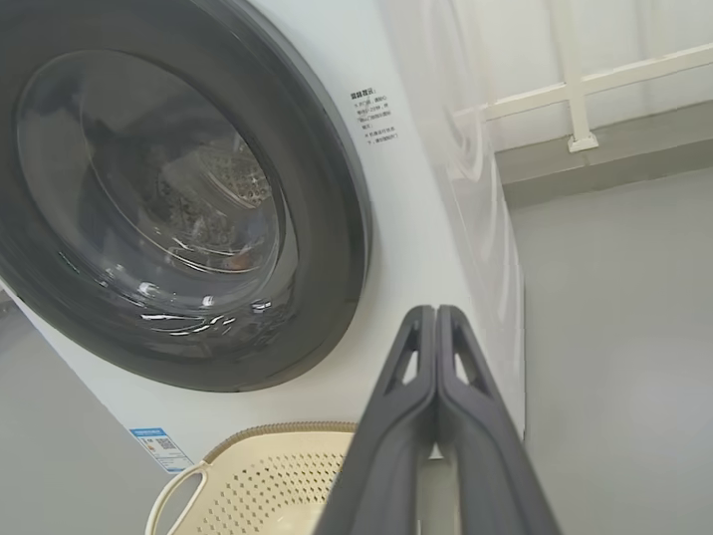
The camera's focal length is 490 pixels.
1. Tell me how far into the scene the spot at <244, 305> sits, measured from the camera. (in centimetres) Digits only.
56.1
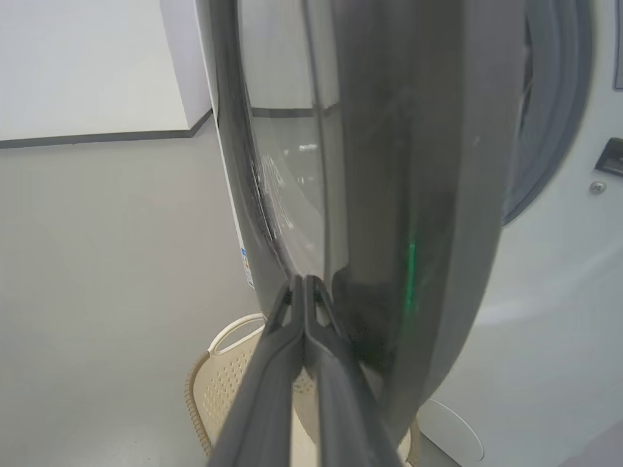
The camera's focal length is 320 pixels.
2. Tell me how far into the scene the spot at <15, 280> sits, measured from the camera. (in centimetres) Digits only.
73.2
